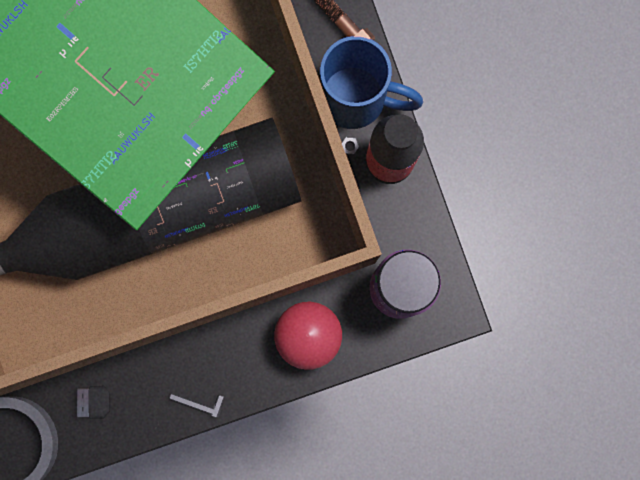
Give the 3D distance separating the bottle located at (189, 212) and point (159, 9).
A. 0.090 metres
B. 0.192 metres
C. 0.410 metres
B
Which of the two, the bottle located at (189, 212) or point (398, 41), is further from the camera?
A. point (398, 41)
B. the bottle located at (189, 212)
A
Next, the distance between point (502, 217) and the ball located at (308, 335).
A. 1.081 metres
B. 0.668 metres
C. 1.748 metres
A
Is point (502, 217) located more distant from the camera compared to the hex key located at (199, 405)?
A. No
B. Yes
B
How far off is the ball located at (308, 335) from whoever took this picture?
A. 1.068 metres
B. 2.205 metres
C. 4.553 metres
A
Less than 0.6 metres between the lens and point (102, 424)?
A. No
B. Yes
A
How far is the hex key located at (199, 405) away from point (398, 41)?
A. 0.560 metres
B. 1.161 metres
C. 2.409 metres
B
